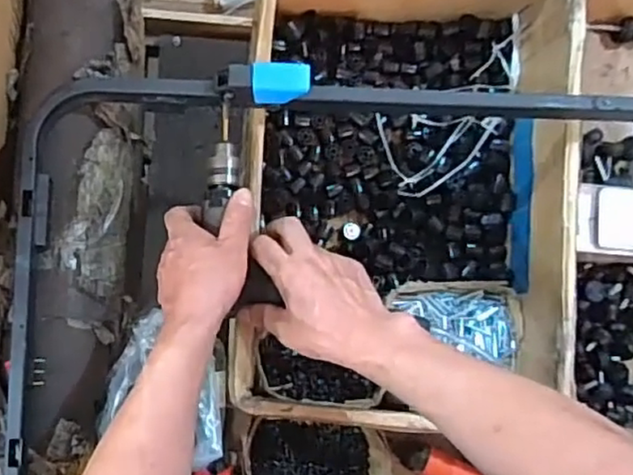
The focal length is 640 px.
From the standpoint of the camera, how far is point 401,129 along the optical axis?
88.9cm

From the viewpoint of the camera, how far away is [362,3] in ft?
2.860

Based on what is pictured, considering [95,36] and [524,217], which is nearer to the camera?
[95,36]

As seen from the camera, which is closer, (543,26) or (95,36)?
(95,36)

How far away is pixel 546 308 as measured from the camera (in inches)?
29.64

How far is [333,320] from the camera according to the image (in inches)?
22.05

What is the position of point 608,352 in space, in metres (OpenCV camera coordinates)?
(0.356, 0.152, 0.880)

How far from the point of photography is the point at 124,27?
0.678m

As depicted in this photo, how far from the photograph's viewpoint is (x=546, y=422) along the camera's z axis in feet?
1.506

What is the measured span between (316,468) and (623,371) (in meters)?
0.406

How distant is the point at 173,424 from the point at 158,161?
482 mm

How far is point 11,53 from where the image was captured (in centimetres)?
65.1

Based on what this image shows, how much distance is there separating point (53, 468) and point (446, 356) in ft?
1.253

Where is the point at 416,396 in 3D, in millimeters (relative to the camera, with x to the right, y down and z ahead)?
(75, 128, 518)

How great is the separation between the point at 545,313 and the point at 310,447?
0.313 metres

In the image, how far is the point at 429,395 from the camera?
1.681 ft

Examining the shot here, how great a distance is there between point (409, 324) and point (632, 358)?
1.584 feet

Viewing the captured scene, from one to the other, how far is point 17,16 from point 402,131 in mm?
487

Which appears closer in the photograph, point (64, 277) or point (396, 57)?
point (64, 277)

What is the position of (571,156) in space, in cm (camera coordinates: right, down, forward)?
(25.8, -7.8, 75.4)

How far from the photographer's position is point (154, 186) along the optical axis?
88.2 centimetres
